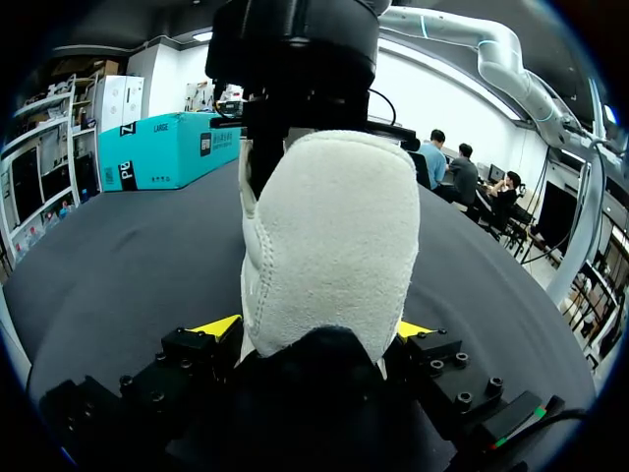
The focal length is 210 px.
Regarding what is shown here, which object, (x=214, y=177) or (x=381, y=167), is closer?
(x=381, y=167)

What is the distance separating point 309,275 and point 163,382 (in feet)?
0.207

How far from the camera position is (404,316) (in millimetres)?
149

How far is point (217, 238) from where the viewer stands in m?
0.215

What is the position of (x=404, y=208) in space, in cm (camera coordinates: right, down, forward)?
(3.0, -1.1, 6.3)

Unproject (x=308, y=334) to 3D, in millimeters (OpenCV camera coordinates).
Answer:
(-2, 32, 65)

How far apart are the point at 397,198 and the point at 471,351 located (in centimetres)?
15.4

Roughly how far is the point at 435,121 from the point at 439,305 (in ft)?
12.415

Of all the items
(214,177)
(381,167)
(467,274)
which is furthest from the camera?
(214,177)

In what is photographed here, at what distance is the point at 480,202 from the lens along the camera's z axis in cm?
237.3

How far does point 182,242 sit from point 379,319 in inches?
8.48

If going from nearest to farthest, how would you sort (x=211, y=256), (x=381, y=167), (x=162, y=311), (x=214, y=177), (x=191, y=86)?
(x=381, y=167)
(x=162, y=311)
(x=211, y=256)
(x=214, y=177)
(x=191, y=86)

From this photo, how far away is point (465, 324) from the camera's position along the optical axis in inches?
5.52

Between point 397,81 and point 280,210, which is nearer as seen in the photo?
point 280,210

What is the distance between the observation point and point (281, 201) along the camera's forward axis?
66 millimetres

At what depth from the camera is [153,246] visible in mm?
183

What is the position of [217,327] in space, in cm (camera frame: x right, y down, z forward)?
(-4.5, 4.1, 8.5)

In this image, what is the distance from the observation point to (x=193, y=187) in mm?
357

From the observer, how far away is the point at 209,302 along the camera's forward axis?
0.139 meters

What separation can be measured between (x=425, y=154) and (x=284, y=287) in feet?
7.603

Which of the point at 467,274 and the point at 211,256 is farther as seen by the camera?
the point at 467,274

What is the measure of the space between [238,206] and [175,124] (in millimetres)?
216

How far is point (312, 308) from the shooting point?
2.57 inches
